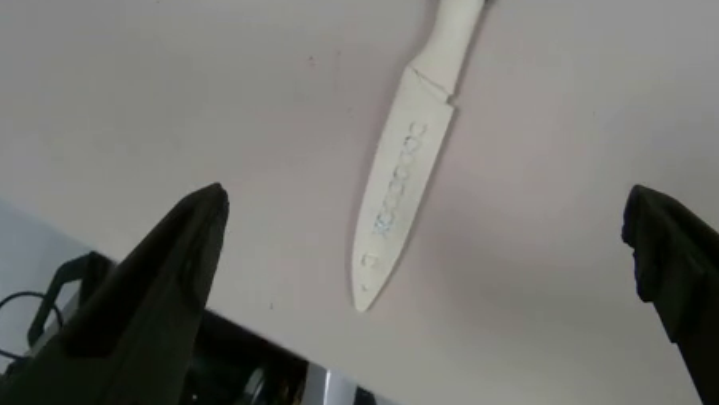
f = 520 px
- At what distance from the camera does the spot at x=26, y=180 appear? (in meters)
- 0.25 meters
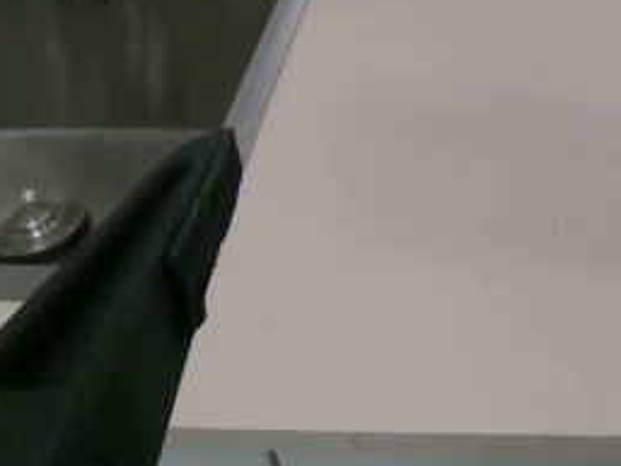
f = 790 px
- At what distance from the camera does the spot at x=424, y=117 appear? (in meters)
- 0.48 meters
